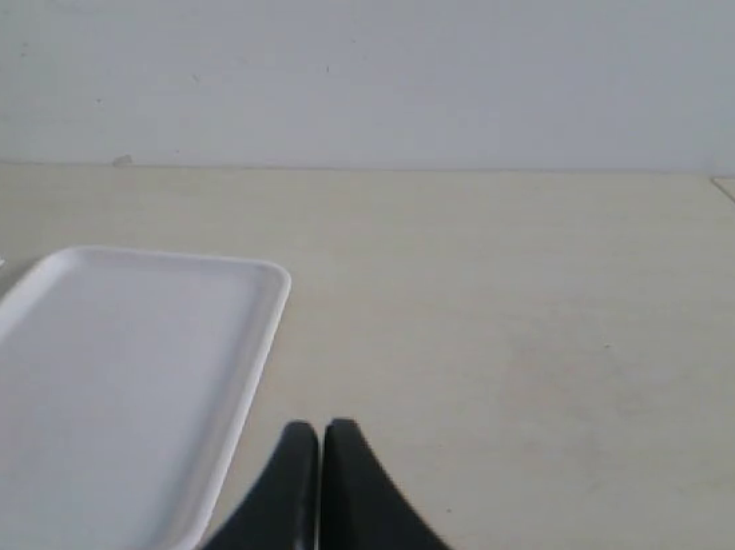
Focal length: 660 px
In the pointing direction, the distance still to close between the jaws and the tray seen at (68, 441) is 208 mm.
Relative to the end effector, the tray falls on the left.
